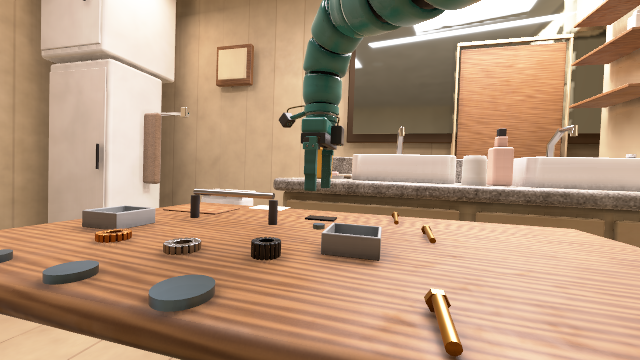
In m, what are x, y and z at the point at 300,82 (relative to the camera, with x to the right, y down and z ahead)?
(-0.191, -0.955, 2.536)

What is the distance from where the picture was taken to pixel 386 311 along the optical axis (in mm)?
240

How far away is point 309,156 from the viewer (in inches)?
17.76

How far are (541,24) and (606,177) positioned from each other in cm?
161.5

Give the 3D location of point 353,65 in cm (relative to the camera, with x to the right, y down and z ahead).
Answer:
(30.5, -104.2, 235.6)

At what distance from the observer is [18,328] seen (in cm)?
144.9

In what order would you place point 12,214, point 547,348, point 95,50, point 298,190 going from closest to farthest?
1. point 547,348
2. point 298,190
3. point 95,50
4. point 12,214

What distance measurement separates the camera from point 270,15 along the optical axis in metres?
2.604

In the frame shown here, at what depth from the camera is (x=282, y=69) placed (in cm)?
258.0

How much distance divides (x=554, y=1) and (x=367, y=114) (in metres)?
1.588

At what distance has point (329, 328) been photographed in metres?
0.211

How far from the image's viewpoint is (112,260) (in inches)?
13.59

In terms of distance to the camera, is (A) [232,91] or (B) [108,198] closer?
(B) [108,198]

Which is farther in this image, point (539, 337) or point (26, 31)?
point (26, 31)

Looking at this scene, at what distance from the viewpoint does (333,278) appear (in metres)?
0.312

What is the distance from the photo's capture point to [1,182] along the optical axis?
81.61 inches

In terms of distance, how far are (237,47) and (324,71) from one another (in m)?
2.556

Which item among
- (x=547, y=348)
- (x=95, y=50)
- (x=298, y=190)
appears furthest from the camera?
(x=95, y=50)

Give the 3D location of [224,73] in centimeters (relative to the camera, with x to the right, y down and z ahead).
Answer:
(-97.0, -108.1, 262.9)

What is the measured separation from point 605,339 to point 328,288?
234 mm

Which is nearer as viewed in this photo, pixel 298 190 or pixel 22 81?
pixel 298 190

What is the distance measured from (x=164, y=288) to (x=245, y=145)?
2.565 metres

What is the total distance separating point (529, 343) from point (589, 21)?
94.16 inches
